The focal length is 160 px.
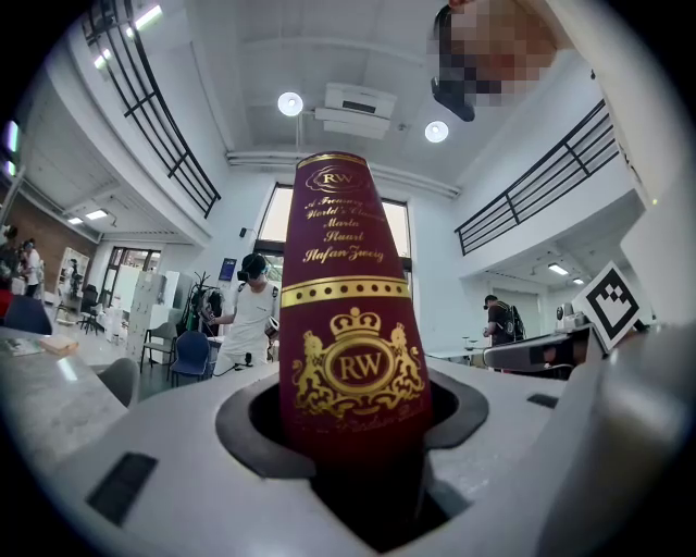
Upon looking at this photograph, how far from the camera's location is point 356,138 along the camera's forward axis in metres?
3.548

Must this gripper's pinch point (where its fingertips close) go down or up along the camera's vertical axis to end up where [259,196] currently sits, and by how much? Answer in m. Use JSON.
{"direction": "up", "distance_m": 1.975}

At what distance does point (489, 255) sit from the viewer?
9.260ft

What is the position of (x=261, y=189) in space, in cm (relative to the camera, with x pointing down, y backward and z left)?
(-212.9, -340.9, 212.4)

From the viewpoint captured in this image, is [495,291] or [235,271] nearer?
[235,271]

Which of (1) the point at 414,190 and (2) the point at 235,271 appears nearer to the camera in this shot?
(2) the point at 235,271

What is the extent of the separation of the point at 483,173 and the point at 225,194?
641.8 cm

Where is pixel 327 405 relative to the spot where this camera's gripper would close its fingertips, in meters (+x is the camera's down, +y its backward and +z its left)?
(-0.012, 0.065, 0.015)

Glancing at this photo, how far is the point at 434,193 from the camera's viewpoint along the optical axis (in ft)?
13.514

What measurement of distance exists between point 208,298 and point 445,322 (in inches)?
184.60

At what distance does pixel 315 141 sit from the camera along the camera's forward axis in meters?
3.657

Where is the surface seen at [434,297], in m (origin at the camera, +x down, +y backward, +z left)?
(0.431, -3.357, -1.859)

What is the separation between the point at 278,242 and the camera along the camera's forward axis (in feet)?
11.187

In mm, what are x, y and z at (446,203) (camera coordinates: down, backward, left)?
(-2202, -4230, -2872)

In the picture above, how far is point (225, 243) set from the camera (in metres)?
2.905

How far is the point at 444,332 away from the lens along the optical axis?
317.1cm

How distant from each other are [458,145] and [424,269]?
11.257 feet

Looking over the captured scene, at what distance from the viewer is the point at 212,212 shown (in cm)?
301.8

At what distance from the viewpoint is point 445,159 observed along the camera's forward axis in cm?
356.6

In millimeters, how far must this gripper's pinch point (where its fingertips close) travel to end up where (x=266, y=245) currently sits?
3787

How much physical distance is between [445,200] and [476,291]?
2.770m

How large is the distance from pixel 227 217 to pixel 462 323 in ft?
19.279

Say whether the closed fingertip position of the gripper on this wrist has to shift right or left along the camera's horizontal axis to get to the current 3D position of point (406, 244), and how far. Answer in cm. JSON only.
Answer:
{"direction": "right", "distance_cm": 143.5}

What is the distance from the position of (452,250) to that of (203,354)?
530.0 cm
